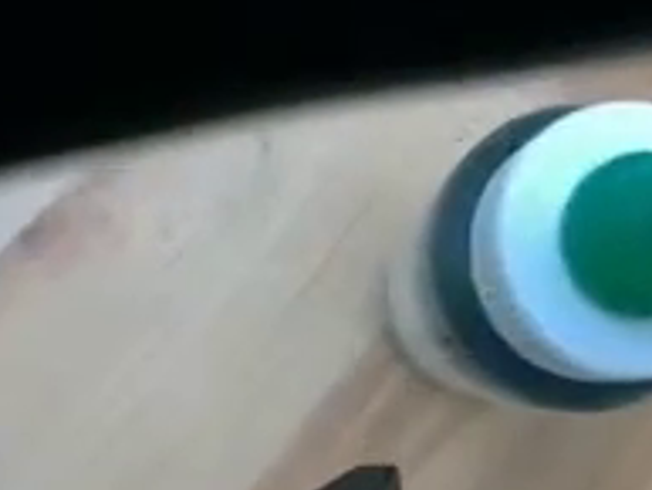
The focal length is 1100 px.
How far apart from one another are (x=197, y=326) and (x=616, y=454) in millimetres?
79

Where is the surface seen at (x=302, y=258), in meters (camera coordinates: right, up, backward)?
(-0.003, -0.003, -0.200)

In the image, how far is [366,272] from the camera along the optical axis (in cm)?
20.0

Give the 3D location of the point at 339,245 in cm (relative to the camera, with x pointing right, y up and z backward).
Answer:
(0.3, 0.0, -20.0)

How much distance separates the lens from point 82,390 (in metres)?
0.20

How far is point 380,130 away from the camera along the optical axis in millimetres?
202

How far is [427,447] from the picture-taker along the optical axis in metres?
0.20

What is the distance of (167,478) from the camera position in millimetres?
196

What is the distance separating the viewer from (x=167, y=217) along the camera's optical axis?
20.0 centimetres

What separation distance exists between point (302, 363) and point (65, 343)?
0.128 ft

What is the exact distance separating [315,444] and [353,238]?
0.04 metres

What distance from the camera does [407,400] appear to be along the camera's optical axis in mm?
198

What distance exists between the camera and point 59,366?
0.649 feet

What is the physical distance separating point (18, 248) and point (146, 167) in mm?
25

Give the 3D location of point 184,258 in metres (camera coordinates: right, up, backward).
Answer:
(-0.023, -0.003, -0.200)

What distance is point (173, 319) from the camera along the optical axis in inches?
7.82
